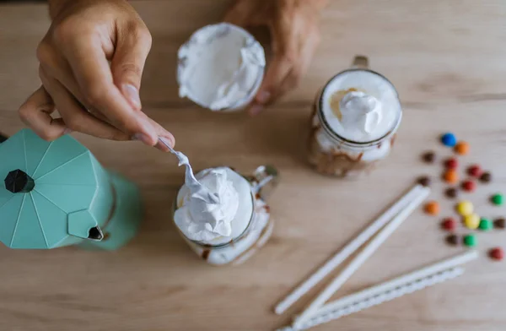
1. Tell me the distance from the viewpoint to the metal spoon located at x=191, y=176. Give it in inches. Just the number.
22.3
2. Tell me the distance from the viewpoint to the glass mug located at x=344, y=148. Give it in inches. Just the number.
24.6
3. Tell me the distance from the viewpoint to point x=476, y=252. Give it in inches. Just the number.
26.3
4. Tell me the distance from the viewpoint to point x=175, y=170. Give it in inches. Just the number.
27.2
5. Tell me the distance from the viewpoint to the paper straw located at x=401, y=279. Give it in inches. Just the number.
26.0
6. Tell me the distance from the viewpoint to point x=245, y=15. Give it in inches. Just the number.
27.8
